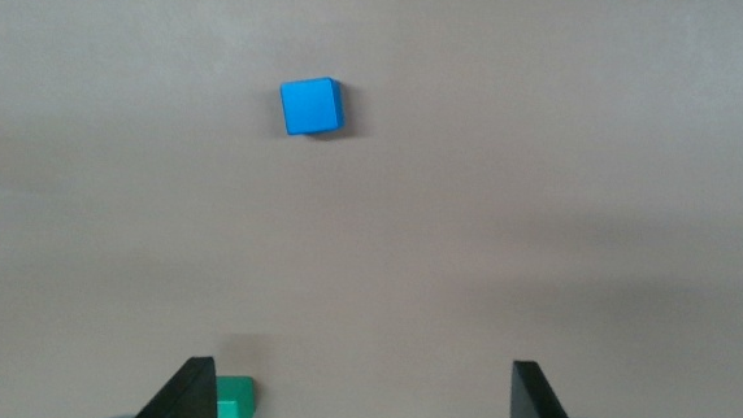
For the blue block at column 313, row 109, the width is 2.2 in.
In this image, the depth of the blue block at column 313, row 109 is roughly 18.6 in.
